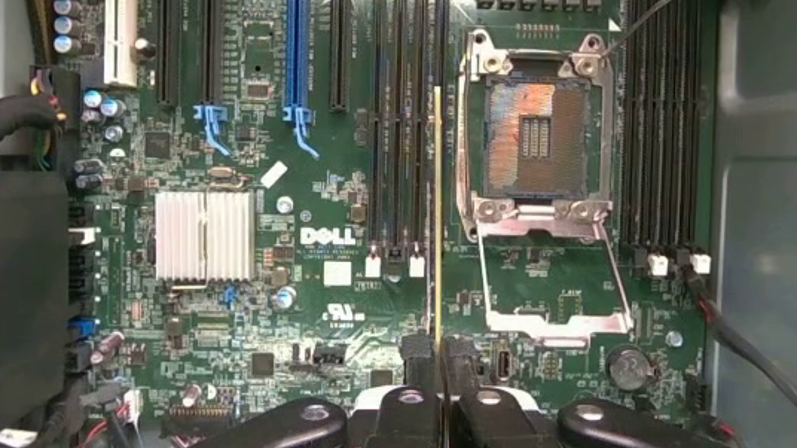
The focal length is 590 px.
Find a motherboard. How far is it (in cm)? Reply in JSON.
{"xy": [373, 125], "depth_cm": 28.5}
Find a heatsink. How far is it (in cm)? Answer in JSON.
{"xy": [201, 226], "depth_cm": 27.9}
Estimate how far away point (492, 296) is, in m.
0.29
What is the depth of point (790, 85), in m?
0.25
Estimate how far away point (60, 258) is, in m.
0.25
